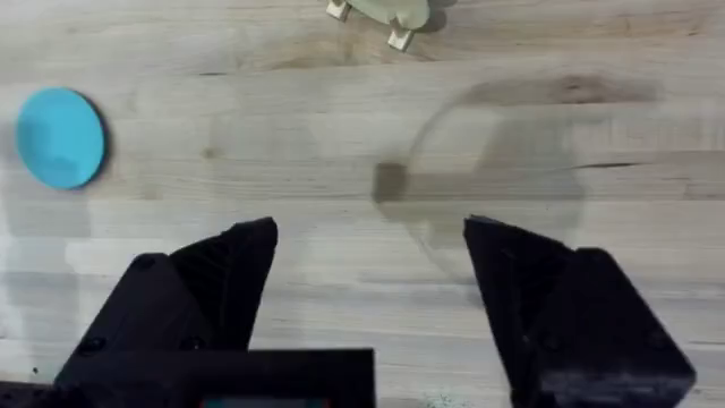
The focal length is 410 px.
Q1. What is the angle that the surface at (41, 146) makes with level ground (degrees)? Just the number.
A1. 2

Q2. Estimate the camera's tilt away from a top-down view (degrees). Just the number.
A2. 13

